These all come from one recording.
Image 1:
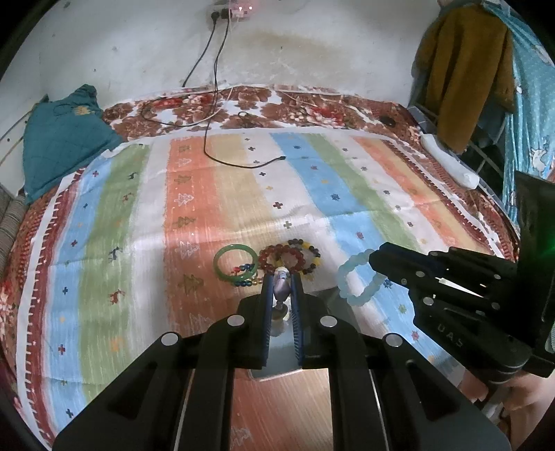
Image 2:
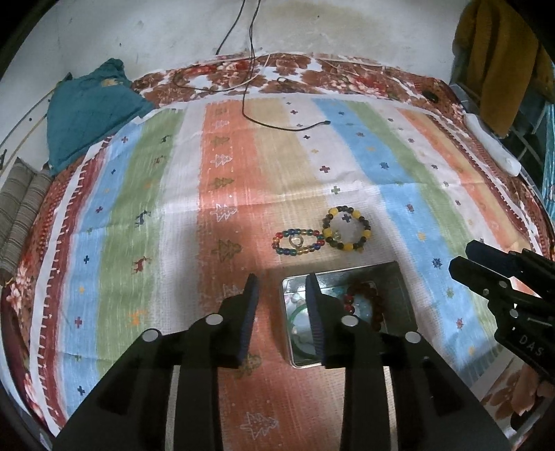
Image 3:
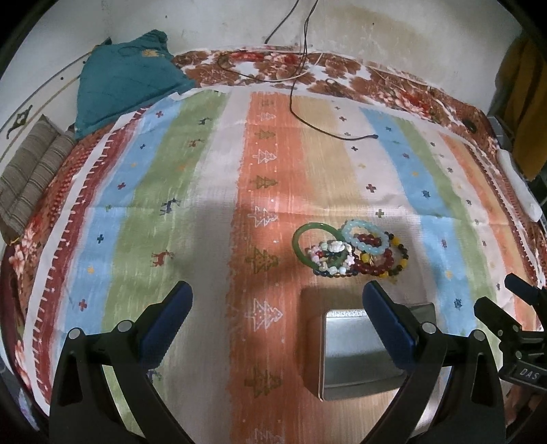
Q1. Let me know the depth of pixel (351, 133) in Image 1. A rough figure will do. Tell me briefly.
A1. About 77 cm.

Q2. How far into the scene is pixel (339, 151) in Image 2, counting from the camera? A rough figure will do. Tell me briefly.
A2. The camera is 42 cm from pixel (339, 151) in Image 2.

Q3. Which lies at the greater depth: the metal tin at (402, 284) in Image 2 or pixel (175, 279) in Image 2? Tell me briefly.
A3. My answer is pixel (175, 279) in Image 2.

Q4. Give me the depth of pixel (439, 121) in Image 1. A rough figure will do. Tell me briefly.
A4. Around 79 cm.

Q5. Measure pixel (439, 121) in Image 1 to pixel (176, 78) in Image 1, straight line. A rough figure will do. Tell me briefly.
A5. About 130 cm apart.

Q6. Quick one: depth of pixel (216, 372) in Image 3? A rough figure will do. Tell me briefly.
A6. It's 18 cm away.

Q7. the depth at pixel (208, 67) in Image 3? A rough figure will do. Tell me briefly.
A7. Its depth is about 56 cm.

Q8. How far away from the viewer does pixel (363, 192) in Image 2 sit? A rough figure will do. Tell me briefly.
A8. Somewhere near 35 cm.

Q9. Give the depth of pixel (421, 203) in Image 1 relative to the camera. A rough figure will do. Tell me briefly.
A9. Approximately 55 cm.

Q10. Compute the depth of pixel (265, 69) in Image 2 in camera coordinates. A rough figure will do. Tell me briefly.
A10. 64 cm.

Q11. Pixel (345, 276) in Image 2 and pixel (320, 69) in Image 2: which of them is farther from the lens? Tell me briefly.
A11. Pixel (320, 69) in Image 2.

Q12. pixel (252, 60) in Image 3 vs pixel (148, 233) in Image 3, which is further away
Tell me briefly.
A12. That would be pixel (252, 60) in Image 3.

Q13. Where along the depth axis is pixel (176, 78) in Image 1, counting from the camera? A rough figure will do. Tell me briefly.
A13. Roughly 67 cm.

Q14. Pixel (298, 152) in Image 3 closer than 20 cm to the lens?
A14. Nope.

